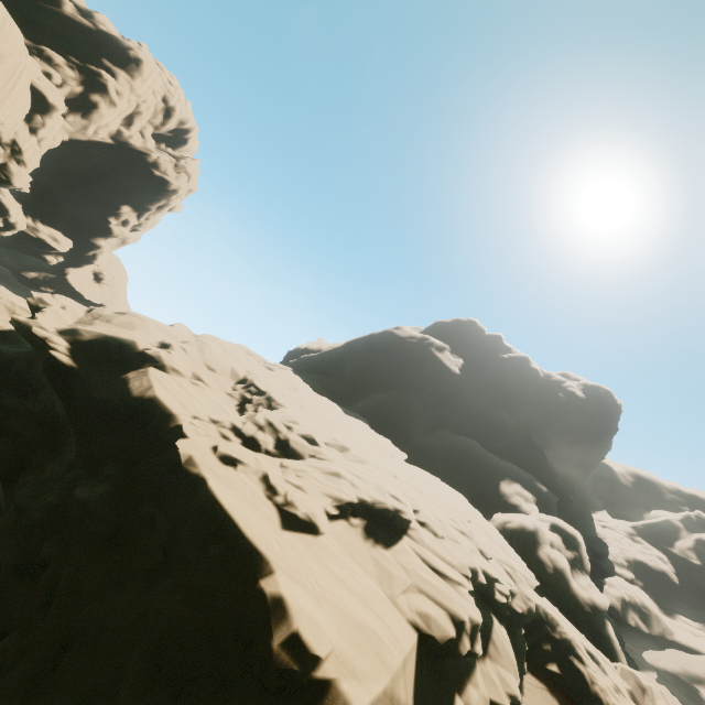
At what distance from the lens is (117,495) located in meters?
11.2

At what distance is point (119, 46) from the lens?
140ft

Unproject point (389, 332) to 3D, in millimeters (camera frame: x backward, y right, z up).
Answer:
(-55688, 5830, 3219)

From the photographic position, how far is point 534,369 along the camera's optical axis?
5881cm

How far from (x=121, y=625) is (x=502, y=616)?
15.2 m

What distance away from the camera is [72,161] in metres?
47.8

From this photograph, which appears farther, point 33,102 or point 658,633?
point 658,633

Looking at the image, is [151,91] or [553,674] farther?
[151,91]

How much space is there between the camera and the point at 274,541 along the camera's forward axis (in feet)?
32.1

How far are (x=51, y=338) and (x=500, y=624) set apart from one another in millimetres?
21717

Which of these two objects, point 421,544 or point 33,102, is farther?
point 33,102

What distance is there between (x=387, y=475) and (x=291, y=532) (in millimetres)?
7458

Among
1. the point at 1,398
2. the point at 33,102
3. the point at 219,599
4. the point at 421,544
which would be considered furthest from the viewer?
the point at 33,102

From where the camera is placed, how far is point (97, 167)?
49.9 meters

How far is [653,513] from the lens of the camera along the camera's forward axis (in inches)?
2889

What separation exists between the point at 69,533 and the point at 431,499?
1416 cm

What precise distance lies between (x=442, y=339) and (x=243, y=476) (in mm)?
50873

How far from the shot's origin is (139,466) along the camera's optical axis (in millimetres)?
11805

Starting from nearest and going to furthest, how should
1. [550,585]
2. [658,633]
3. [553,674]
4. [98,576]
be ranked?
[98,576] → [553,674] → [550,585] → [658,633]

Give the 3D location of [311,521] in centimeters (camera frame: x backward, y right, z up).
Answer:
(-1123, -132, -539)

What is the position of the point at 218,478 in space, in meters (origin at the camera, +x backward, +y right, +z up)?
(-11.04, -4.19, -3.95)

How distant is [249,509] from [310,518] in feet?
6.51

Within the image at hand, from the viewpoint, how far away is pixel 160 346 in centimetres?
1683
